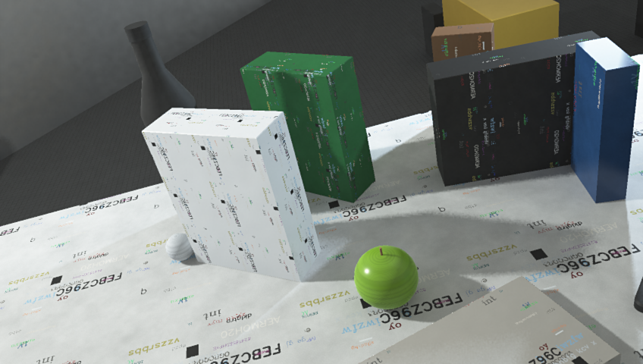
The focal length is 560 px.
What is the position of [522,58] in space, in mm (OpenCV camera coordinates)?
(254, -156, 704)

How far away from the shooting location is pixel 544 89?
71.4cm

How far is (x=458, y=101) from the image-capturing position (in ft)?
2.371

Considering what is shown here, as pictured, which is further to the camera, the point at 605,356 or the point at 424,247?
the point at 424,247

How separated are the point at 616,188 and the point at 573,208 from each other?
55 mm

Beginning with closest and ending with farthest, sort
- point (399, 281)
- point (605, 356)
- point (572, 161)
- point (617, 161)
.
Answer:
point (605, 356), point (399, 281), point (617, 161), point (572, 161)

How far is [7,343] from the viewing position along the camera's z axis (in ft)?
2.324

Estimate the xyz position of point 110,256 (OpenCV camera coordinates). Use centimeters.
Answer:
(-31.2, 11.1, 82.2)

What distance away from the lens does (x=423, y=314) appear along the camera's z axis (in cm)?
60.8

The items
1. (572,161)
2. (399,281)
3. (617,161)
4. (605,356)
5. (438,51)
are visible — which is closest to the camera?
(605,356)

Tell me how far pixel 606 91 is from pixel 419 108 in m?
2.010

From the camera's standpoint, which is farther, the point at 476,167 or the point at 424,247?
the point at 476,167

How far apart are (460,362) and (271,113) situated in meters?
0.324

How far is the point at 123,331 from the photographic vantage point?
68.3cm

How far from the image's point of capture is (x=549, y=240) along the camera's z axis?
0.662m

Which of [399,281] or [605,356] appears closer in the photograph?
[605,356]

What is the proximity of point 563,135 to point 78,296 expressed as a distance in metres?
0.694

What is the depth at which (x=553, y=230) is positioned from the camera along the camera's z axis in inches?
26.59

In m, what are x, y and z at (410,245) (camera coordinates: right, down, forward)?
(0.113, 0.080, 0.706)

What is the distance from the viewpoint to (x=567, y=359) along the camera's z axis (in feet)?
1.642

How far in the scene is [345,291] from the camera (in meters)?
0.662

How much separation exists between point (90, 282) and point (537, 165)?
64.8 cm

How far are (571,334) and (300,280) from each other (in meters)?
0.311
